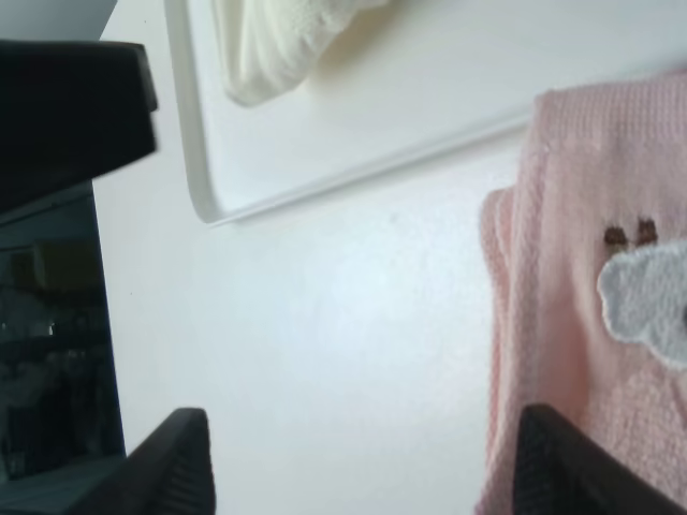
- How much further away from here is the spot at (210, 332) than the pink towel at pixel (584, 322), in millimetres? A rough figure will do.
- 291 millimeters.
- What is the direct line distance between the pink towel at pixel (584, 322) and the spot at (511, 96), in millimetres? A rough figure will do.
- 83 millimeters.
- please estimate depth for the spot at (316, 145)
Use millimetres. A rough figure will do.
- 280 millimeters.
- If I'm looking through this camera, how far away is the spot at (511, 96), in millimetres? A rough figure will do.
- 187 millimeters.
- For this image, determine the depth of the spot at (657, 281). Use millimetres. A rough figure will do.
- 118 millimeters.
